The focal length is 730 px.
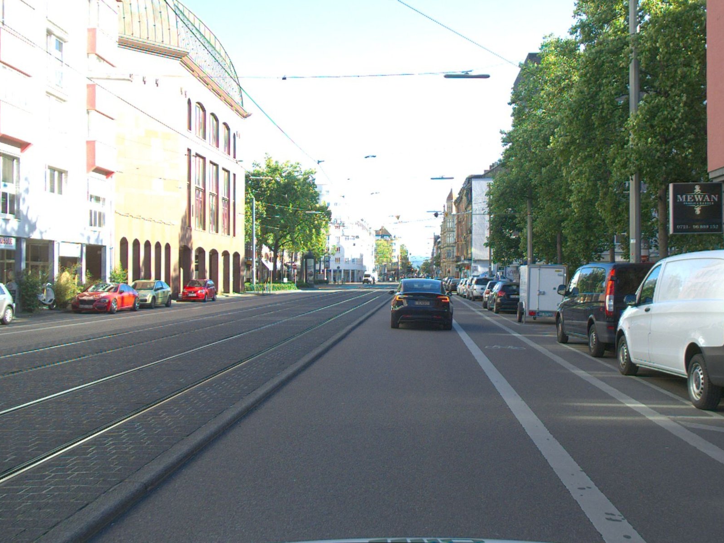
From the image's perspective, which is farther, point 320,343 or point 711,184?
point 711,184

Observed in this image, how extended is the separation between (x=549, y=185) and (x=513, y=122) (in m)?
11.1

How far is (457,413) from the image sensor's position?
8390 millimetres

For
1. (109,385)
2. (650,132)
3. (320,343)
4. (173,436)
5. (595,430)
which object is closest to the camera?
(173,436)

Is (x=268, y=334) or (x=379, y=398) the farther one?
(x=268, y=334)

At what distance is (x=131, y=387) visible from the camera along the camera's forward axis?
9.99 meters

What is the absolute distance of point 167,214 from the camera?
5010cm

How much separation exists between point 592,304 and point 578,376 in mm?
3695

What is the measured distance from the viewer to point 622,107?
27.9 m

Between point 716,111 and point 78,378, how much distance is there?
1653 cm

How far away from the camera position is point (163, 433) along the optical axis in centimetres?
682

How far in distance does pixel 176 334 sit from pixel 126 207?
31.0m

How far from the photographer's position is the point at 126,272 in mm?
42576

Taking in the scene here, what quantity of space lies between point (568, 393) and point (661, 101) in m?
18.8

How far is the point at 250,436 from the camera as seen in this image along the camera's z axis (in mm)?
7048

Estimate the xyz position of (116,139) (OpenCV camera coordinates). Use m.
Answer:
(-13.50, -6.93, 40.62)

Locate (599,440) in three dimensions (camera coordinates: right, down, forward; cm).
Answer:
(232, 157, 706)

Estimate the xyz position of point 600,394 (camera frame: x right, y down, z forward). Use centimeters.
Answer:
(328, 161, 995)

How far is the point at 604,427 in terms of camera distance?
300 inches

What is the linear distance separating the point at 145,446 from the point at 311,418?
2.11m

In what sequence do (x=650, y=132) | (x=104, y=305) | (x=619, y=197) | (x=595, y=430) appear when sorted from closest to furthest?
1. (x=595, y=430)
2. (x=650, y=132)
3. (x=619, y=197)
4. (x=104, y=305)

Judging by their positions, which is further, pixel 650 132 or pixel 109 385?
pixel 650 132

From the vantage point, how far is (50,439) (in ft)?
21.8
